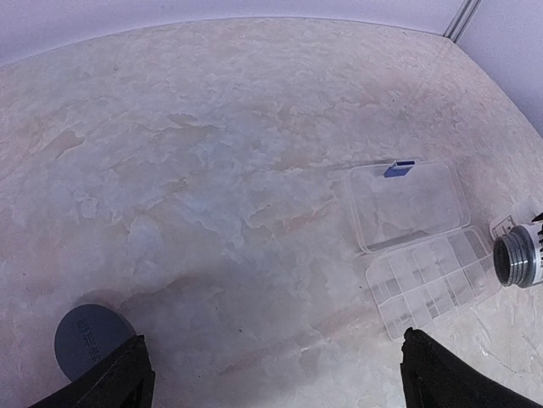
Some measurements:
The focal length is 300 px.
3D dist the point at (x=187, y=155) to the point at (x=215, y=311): 12.5 cm.
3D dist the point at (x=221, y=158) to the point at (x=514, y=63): 72.9 cm.
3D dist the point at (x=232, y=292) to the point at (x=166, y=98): 19.3 cm.
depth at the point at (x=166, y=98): 26.5 cm.
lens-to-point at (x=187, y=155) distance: 23.4 cm.
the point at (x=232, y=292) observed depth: 18.6 cm.
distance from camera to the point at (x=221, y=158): 23.9 cm.
